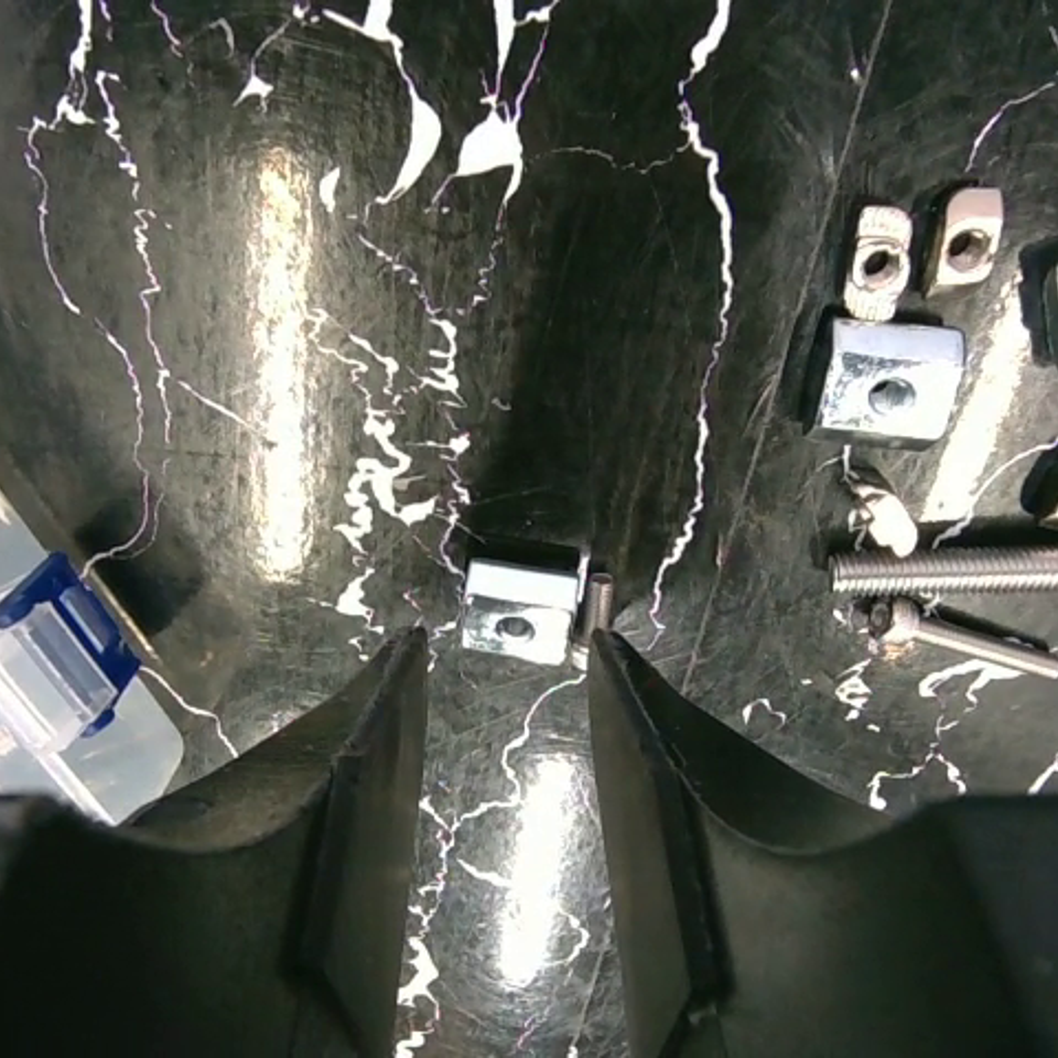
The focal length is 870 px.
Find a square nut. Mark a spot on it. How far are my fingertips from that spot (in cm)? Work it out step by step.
Where the fingertips would meet: at (505, 651), depth ≈ 14.9 cm
Square nut: at (891, 384), depth ≈ 12.9 cm
Ahead = object depth - fingertip depth = 12.9 - 14.9 = -2.0 cm
Right of the fingertips ≈ 5.8 cm
Down from the fingertips ≈ -4.2 cm
Total distance = √(ahead² + right² + down²) = √((-2.0)² + 5.8² + (-4.2)²) = 7.4 cm
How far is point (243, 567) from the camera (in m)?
0.16
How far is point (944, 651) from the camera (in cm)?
15.6
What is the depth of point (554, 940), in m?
0.20
